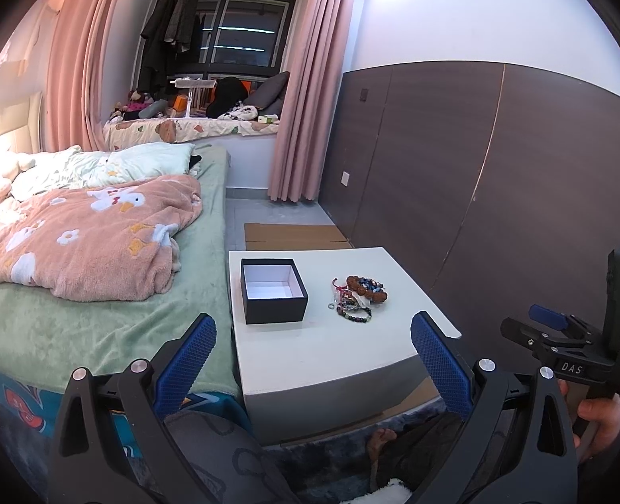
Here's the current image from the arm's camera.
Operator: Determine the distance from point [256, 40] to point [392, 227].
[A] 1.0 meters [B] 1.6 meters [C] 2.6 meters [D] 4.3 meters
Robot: [C] 2.6 meters
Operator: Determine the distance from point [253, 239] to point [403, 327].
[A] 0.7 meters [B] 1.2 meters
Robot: [B] 1.2 meters
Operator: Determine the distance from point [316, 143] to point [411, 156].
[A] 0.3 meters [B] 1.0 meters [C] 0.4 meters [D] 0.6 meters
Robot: [B] 1.0 meters
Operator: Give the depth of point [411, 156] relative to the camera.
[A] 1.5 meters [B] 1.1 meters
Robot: [B] 1.1 meters
